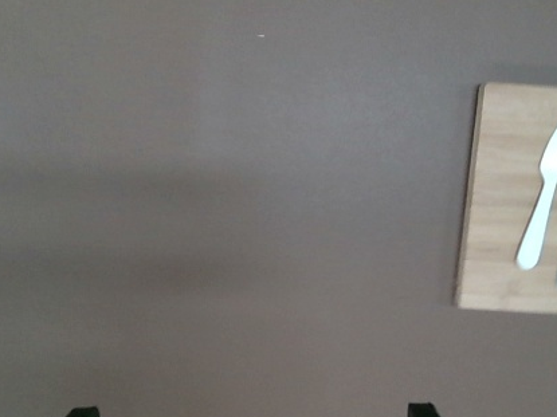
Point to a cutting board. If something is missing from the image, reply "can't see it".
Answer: (501, 237)
